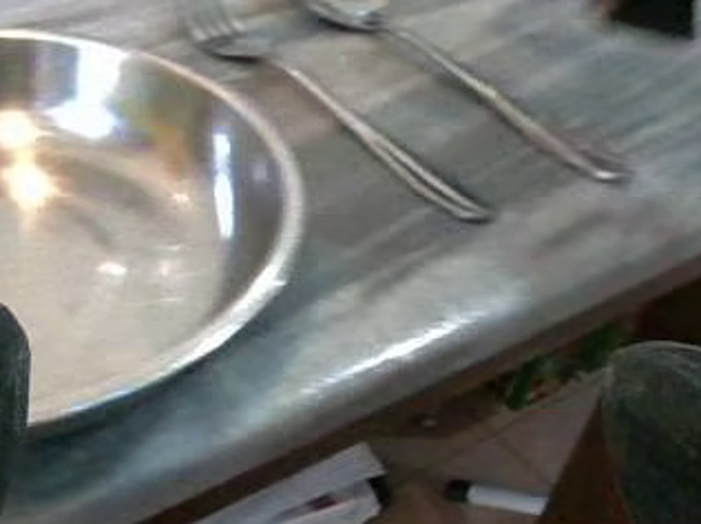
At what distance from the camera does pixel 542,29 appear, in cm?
Its depth is about 39.3 cm.
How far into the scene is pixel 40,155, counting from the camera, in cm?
I'd say 25.7 cm.
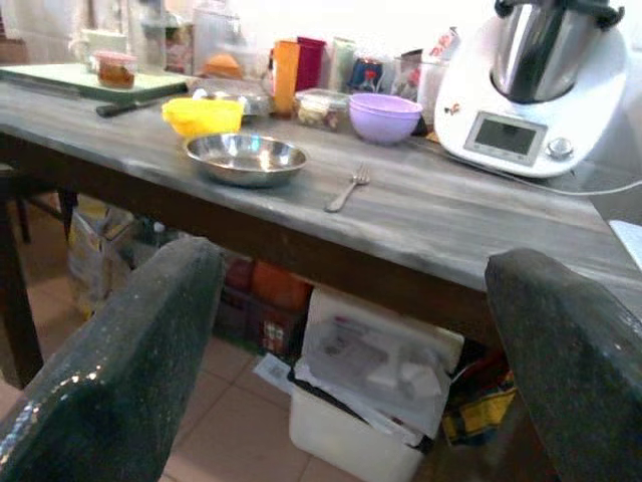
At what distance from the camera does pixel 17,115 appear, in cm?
Its depth is about 61.2 cm.
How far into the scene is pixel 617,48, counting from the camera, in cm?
I'd say 73.1 cm.
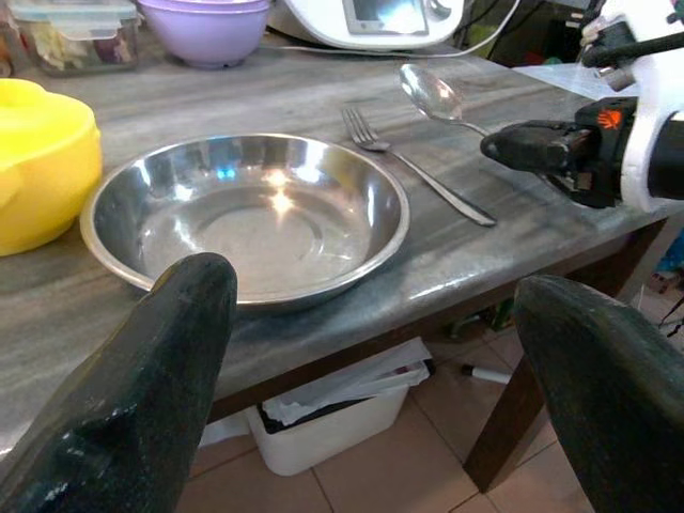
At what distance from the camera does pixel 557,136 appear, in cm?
Its depth is about 26.2 cm.
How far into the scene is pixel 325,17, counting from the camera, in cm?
I'd say 54.7 cm.
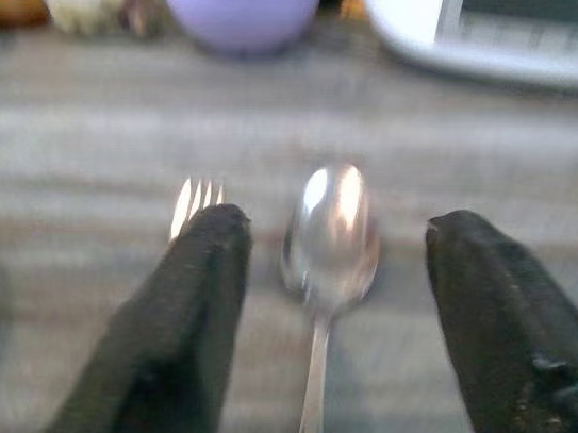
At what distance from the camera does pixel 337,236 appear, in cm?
Its depth is about 15.1 cm.
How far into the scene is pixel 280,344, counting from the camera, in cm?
I'd say 12.9 cm.
